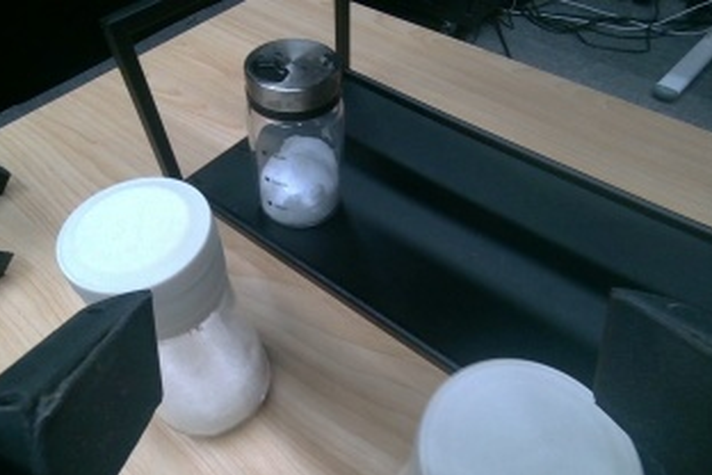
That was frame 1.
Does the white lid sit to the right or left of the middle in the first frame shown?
Left
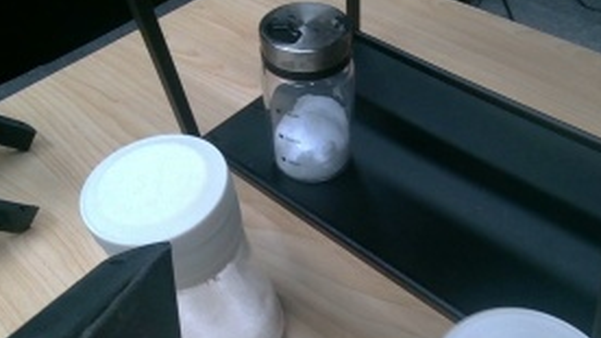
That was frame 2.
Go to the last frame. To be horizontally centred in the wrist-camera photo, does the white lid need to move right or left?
Right
